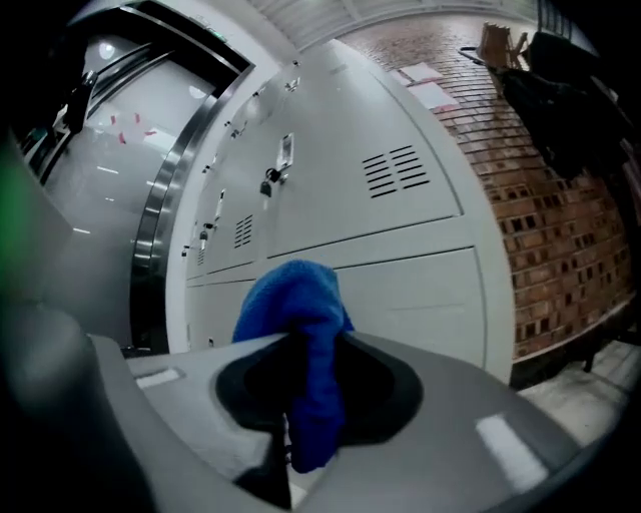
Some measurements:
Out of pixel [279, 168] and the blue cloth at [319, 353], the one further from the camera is pixel [279, 168].
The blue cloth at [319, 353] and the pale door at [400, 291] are 4 in apart.
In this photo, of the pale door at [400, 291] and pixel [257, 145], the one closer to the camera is the pale door at [400, 291].
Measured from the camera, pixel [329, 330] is 4 in away.
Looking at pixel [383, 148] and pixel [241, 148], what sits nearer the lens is pixel [383, 148].
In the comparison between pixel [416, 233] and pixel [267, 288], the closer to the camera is pixel [267, 288].
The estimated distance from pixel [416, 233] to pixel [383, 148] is 5 in.
